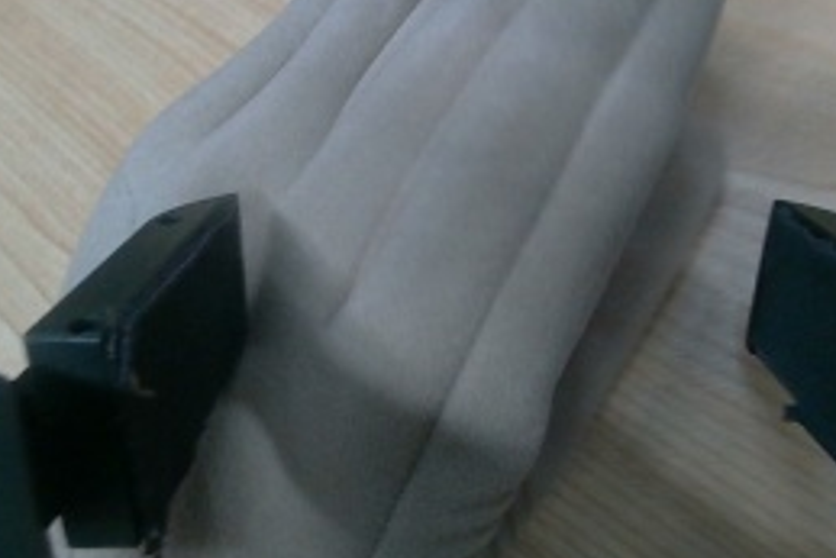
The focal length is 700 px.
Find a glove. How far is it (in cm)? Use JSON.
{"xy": [437, 127], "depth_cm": 9.8}
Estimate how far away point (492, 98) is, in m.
0.096
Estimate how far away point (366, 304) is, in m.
0.091
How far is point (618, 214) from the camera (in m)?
0.092
